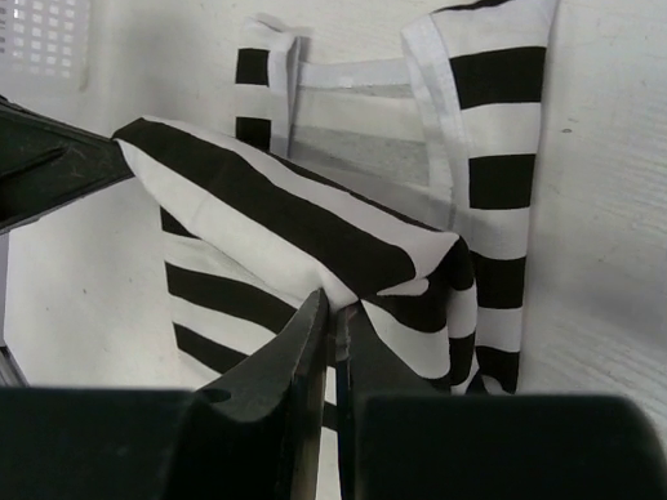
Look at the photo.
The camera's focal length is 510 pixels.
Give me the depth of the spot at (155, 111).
roughly 398 mm
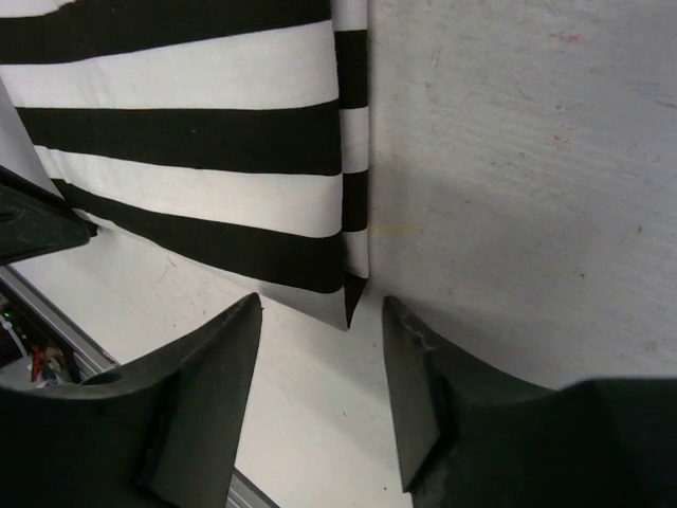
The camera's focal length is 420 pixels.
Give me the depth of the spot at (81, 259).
roughly 308 mm
